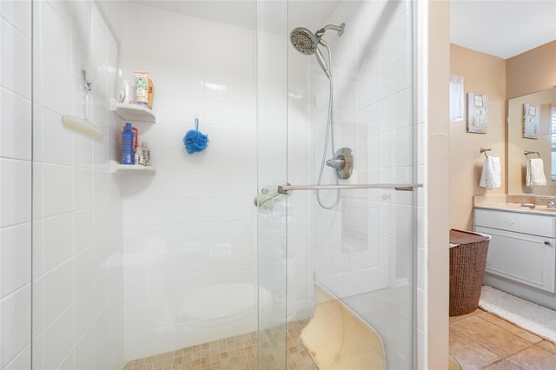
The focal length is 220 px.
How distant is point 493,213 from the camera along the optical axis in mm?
2156

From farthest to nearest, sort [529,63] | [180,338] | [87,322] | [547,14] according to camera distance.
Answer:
[529,63]
[547,14]
[180,338]
[87,322]

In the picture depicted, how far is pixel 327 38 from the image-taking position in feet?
3.89

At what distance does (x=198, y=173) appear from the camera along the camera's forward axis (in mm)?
1529

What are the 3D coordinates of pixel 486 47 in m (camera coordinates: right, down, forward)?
(2.10, -1.38, 2.26)

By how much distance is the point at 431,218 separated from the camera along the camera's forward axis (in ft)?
3.12

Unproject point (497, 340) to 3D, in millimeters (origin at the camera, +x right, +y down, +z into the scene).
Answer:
(1399, 995, 1435)

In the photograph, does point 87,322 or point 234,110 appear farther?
point 234,110

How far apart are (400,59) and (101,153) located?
149 centimetres

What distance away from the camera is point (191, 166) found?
151 centimetres

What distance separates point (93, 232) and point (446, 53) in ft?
5.68

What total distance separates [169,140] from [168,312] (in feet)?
3.66

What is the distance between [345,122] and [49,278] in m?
1.32

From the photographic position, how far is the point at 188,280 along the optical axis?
1501 millimetres

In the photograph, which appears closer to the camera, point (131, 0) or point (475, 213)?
point (131, 0)

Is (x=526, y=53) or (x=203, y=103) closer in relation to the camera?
(x=203, y=103)

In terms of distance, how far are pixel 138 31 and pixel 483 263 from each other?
2.89 metres

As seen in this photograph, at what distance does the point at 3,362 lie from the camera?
538mm

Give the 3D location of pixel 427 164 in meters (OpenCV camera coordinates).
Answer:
(0.63, -0.09, 0.95)

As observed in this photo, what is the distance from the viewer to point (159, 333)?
1.43 m

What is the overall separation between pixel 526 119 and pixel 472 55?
0.87m

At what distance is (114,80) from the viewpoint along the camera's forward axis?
128cm

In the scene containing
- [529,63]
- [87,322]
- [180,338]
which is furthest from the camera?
[529,63]
